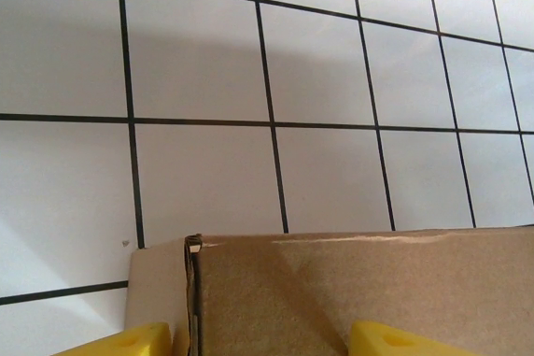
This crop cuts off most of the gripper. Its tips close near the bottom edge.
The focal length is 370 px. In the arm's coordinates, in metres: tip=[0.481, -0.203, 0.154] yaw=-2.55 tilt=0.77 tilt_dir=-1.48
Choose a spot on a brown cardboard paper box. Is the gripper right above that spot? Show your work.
Brown cardboard paper box: pixel (272, 303)
Going straight down, the gripper lands at: (258, 339)
Offset right in the image ≈ -0.002 m
Offset up in the image ≈ 0.010 m
Image right, in the arm's axes = (cos(yaw), sin(yaw)) = (cos(-2.55), sin(-2.55)) = (-0.830, -0.558)
Image up, in the arm's axes = (-sin(yaw), cos(yaw)) = (0.558, -0.830)
Move = offset right × image right + offset up × image up = -0.002 × (-0.830, -0.558) + 0.010 × (0.558, -0.830) = (0.007, -0.007) m
Target = tip + move = (0.481, -0.203) + (0.007, -0.007) = (0.488, -0.210) m
Length of the move = √(0.007² + (-0.007)²) = 0.010 m
Lined up (within 0.02 m)? 0.010 < 0.02, so yes
